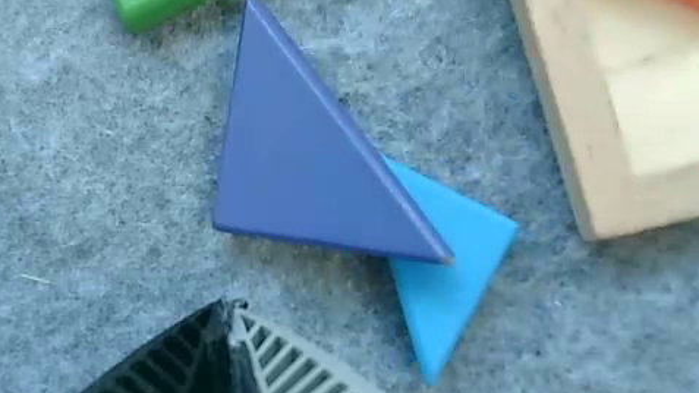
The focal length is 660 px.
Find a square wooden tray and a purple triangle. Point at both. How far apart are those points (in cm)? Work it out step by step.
Square wooden tray: at (635, 71), depth ≈ 12.5 cm
Purple triangle: at (305, 178), depth ≈ 12.1 cm
Offset across the image ≈ 6.6 cm
Depth offset = 12.5 - 12.1 = 0.4 cm
Straight-line distance = √(offset across the image² + depth offset²) = √(6.6² + 0.4²) = 6.6 cm
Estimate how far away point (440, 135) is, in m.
0.133
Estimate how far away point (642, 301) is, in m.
0.125
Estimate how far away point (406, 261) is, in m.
0.123
